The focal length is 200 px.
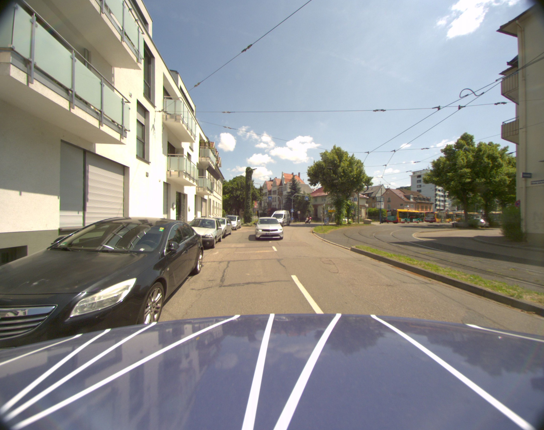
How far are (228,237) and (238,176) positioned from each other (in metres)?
61.8

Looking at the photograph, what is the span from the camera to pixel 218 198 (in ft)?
102

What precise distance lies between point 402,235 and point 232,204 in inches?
1790

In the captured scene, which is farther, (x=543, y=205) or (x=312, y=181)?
(x=312, y=181)

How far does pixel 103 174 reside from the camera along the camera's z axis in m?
6.94

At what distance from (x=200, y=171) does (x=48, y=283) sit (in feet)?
65.5

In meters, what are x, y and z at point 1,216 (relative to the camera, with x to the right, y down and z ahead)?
(-5.45, 0.04, 3.98)

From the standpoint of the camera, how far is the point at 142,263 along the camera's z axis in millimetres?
2963

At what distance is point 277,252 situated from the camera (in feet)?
29.4

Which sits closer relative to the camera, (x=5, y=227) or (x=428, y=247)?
(x=5, y=227)

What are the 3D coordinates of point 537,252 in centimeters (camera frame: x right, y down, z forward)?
(1320, 187, 969)

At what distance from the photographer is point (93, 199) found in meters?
6.52

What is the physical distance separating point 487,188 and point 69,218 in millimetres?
44966

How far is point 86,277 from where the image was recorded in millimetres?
2383

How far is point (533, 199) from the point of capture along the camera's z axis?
11225 mm

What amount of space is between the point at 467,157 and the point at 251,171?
31.0 m

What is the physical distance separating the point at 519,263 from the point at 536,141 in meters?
9.45

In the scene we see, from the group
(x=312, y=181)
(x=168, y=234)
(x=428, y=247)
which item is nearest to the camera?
(x=168, y=234)

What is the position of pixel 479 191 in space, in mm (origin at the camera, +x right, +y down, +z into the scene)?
(30936, -3512, 29201)

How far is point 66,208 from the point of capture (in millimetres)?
5546

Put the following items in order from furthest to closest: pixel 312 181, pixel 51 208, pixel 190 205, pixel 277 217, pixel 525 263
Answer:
pixel 312 181
pixel 277 217
pixel 190 205
pixel 525 263
pixel 51 208

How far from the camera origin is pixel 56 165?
521cm

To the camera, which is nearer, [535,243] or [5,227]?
[5,227]
